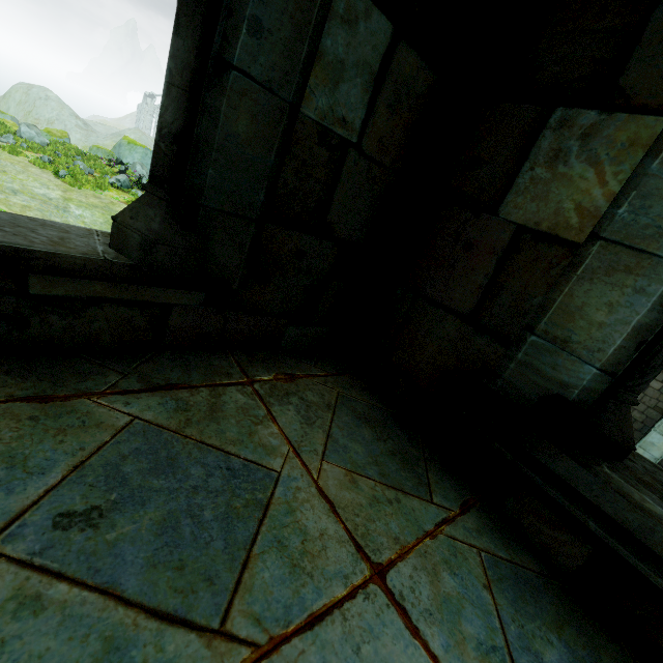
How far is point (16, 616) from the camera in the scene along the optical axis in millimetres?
598

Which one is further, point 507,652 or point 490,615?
point 490,615

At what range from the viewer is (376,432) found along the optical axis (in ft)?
4.94

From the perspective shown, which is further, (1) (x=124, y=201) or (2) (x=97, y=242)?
(1) (x=124, y=201)

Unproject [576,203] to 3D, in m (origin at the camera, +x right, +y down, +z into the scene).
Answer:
(0.88, -0.46, 1.20)

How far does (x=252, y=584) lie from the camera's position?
2.58 feet

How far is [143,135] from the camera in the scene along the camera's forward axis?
204 ft

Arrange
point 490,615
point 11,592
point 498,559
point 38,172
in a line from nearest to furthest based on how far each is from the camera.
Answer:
point 11,592 → point 490,615 → point 498,559 → point 38,172

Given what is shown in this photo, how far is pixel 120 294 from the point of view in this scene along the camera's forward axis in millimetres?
1211

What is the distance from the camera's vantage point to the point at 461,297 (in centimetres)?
150

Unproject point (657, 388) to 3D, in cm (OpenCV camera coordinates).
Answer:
(1192, 210, 1212)

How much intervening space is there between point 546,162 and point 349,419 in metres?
1.31

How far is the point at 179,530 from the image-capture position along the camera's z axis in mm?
828

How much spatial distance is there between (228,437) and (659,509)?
135cm

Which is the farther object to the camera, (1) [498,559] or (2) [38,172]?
(2) [38,172]

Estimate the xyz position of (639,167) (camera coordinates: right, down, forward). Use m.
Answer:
(0.99, -0.53, 1.07)

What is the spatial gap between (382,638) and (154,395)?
3.26ft

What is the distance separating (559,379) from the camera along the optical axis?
1.21 metres

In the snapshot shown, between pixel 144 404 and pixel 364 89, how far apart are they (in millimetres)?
1456

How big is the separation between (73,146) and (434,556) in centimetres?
3338

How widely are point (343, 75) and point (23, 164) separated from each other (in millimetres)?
23490

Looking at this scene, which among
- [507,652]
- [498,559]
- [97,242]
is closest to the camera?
[507,652]

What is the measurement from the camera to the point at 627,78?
1.10 m
